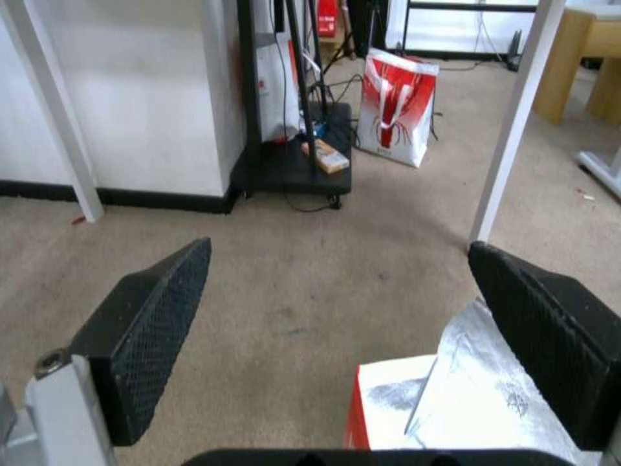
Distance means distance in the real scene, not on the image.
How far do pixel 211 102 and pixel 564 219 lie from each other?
46.75 inches

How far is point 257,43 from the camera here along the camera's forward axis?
103.4 centimetres

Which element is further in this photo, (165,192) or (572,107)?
(572,107)

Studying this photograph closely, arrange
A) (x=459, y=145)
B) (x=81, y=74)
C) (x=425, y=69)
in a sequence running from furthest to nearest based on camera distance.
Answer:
(x=459, y=145)
(x=425, y=69)
(x=81, y=74)

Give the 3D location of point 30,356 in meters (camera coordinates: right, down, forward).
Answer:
(-0.616, 0.197, 0.691)

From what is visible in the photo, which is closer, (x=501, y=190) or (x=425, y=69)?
(x=501, y=190)

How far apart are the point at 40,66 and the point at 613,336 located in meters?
1.122

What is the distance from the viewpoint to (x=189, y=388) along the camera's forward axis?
640 millimetres

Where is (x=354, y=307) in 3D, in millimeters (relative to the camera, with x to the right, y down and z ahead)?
(112, 132, 787)

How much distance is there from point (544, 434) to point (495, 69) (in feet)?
8.704

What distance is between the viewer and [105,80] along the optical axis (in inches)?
34.95

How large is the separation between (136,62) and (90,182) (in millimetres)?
344

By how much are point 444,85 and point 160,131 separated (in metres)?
1.860

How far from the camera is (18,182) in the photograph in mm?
1078

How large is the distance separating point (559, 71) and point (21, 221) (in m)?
2.389

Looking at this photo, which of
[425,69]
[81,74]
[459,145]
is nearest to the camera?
[81,74]

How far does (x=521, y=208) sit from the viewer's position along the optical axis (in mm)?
1094

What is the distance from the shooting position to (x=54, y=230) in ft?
3.230

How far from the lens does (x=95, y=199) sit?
1.011 m

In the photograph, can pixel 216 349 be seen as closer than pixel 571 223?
Yes

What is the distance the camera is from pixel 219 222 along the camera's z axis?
101.9cm

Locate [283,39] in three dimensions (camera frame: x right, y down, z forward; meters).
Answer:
(-0.093, -0.524, 1.100)

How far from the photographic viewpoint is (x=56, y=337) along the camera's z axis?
723 millimetres
